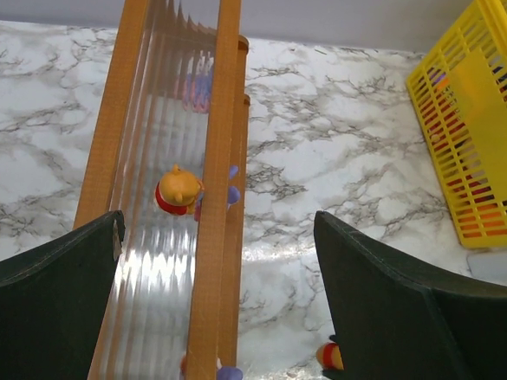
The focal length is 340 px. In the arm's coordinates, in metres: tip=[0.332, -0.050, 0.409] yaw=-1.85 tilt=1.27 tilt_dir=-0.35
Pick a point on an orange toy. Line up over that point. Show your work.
Orange toy: at (328, 356)
Where the gripper would land: (188, 257)
Offset right in the picture ≈ 0.161 m
Offset up in the picture ≈ -0.079 m
Picture right, in the arm's axes = (cos(yaw), sin(yaw)) = (cos(-1.85), sin(-1.85)) = (-0.276, -0.961)
Picture up, in the arm's axes = (-sin(yaw), cos(yaw)) = (0.961, -0.276)
Move = offset right * picture right + offset up * picture up = 0.161 * (-0.276, -0.961) + (-0.079) * (0.961, -0.276) = (-0.120, -0.133) m
New position = tip + move = (0.332, -0.050) + (-0.120, -0.133) = (0.212, -0.183) m
Distance to move = sqrt((-0.120)^2 + (-0.133)^2) = 0.179 m
Lined up before moving (within 0.02 m)? 0.179 >= 0.02, so no
